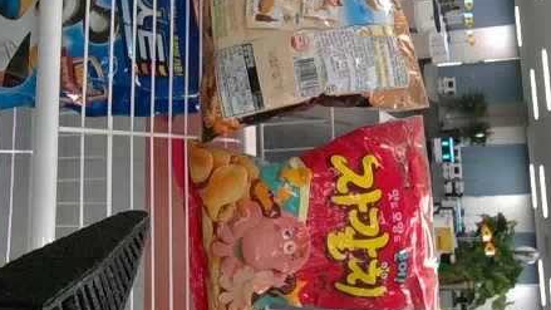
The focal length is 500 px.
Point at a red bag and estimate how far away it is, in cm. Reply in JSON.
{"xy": [324, 229], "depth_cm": 40.2}
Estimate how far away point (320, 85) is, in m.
0.425
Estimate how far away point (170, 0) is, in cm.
47.0
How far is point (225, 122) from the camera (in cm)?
41.7
